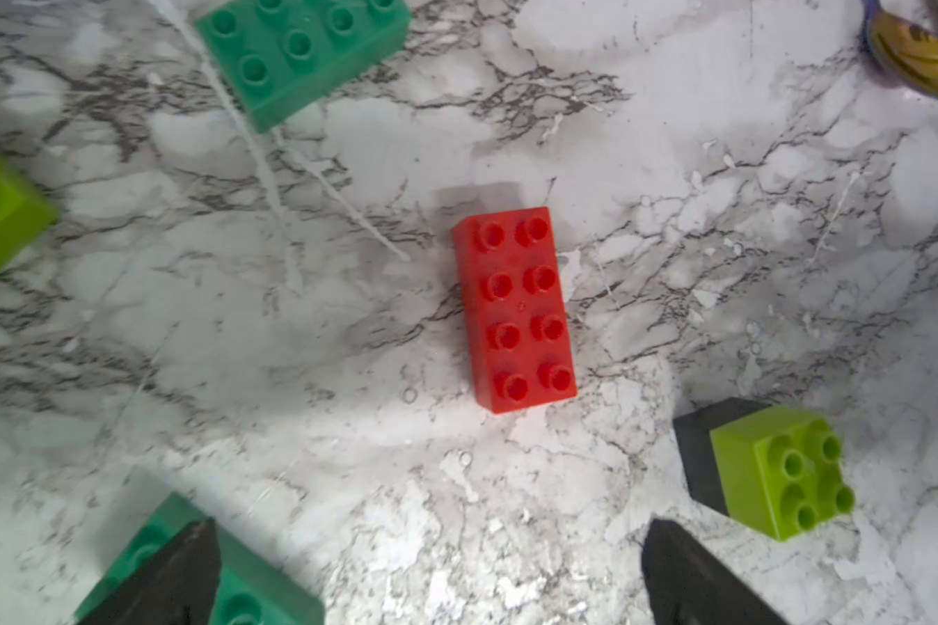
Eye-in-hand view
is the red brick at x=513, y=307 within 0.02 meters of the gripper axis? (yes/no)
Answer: No.
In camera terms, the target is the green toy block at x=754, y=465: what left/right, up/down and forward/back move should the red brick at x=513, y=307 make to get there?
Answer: Right: 0.078 meters / down: 0.048 meters / back: 0.003 meters.
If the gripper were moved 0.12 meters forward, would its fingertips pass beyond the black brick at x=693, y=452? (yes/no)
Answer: Yes.
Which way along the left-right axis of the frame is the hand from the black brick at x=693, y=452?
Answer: Left.
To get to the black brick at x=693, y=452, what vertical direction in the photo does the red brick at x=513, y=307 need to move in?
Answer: Down.
